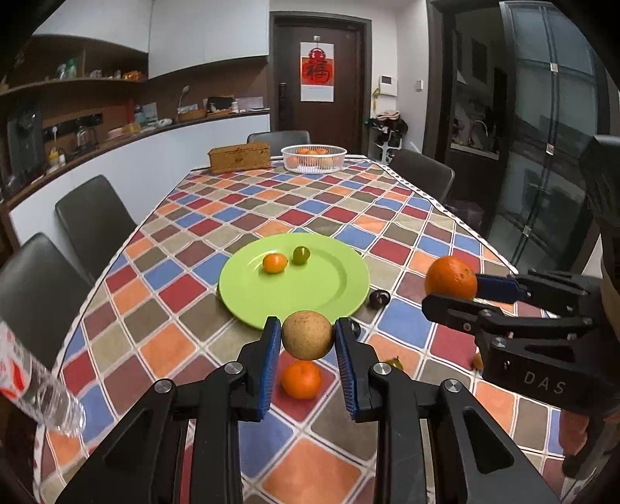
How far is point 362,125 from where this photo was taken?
6.684 ft

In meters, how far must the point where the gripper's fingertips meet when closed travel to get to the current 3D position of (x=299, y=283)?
0.21

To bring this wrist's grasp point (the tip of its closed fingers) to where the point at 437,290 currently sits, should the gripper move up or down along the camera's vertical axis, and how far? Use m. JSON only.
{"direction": "up", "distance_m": 0.018}

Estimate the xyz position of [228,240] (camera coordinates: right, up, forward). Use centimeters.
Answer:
(-15.5, 4.4, 45.0)

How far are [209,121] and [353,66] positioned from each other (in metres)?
1.51

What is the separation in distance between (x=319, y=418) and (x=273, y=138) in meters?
1.29

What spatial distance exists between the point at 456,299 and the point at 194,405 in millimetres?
134

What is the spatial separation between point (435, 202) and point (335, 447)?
67.2 centimetres

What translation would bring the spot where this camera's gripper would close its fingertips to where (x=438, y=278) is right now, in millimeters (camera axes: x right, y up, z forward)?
(82, 25, 1)

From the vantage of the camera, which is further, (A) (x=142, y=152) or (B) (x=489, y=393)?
(A) (x=142, y=152)

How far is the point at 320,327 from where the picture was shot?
111mm

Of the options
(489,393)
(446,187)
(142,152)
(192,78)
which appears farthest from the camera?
(192,78)

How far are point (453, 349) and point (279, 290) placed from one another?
250mm

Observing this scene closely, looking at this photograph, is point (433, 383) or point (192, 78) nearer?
point (433, 383)

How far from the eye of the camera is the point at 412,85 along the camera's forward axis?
1510 mm

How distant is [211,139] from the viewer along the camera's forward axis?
1620mm

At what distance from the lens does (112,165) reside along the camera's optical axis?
0.86 meters

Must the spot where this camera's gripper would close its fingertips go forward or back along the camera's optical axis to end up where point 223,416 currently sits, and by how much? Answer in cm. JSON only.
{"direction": "back", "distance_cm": 7.7}

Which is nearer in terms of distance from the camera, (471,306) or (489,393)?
(471,306)

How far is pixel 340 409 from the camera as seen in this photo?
20.1 centimetres

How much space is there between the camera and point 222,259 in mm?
400

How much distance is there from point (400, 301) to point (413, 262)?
0.11 meters

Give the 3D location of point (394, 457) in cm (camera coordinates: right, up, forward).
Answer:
(2.1, -4.6, 4.0)

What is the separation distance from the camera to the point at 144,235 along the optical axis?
1.589ft

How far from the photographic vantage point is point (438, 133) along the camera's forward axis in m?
1.52

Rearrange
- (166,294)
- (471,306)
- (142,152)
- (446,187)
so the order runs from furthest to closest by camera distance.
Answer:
(142,152) > (446,187) > (166,294) > (471,306)

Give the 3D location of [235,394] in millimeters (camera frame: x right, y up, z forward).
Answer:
(-24, -43, 68)
